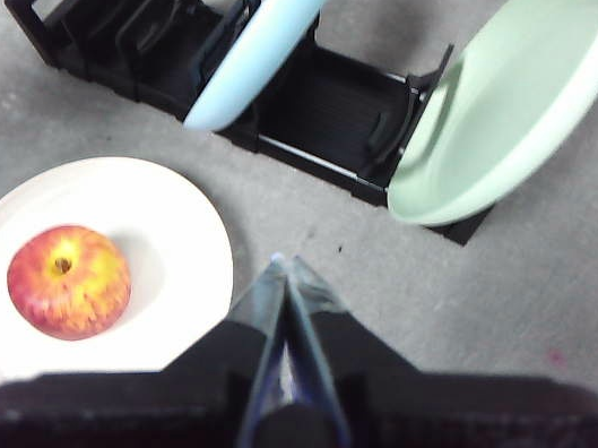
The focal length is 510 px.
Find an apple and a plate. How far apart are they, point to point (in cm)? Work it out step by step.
Apple: at (69, 281), depth ~ 30.5 cm
Plate: at (175, 233), depth ~ 38.0 cm
Difference in the image plane ~ 5.1 cm
Depth difference = 38.0 - 30.5 = 7.5 cm
Straight-line distance = sqrt(difference in the image plane**2 + depth difference**2) = sqrt(5.1**2 + 7.5**2) = 9.1 cm
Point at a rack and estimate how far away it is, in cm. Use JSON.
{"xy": [312, 119], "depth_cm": 43.0}
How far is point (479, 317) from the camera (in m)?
0.355
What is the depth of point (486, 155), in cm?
31.8
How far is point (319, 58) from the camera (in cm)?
44.6
